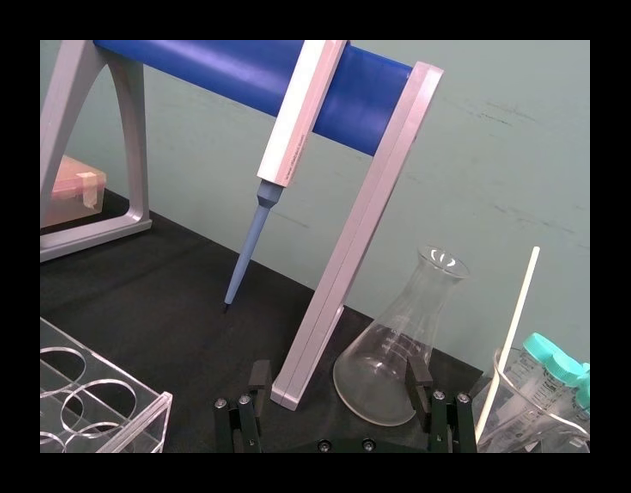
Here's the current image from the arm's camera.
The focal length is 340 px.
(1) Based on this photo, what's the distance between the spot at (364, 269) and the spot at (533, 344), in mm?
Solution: 429 millimeters
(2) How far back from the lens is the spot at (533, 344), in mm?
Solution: 266 millimeters
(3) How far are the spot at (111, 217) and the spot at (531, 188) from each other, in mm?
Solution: 630 millimeters
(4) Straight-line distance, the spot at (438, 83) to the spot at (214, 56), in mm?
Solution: 171 millimeters
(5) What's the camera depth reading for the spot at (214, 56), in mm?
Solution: 263 millimeters
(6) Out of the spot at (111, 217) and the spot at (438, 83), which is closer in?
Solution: The spot at (438, 83)
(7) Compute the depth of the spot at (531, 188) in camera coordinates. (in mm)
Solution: 544 millimeters
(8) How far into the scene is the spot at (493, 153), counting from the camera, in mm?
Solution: 545 millimeters
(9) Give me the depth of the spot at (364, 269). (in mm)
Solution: 687 millimeters
